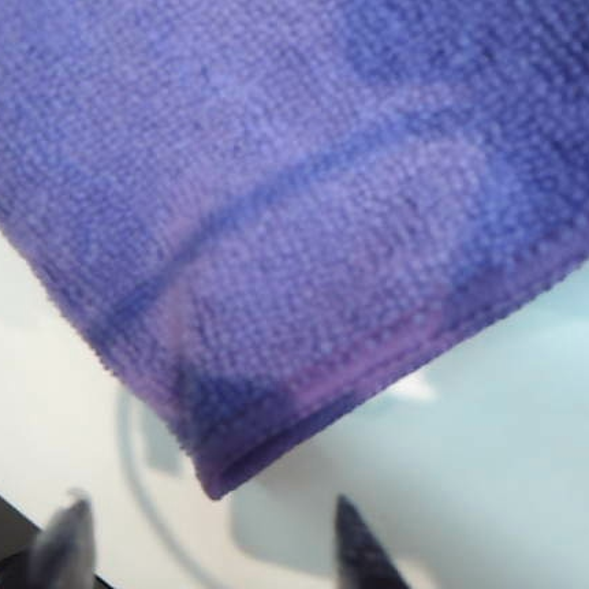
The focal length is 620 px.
What's the forward offset of the cloth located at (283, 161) from the fingertips along the tool axis? Report lengths in cm. Around 3.9 centimetres.
Tool frame: the cloth's up/down offset from the tool axis? Report lengths in cm. 4.0 centimetres up.
In which direction and by how much should the end effector translate sideways to align with the cloth? Report lengths in cm. 1.0 centimetres to the right.
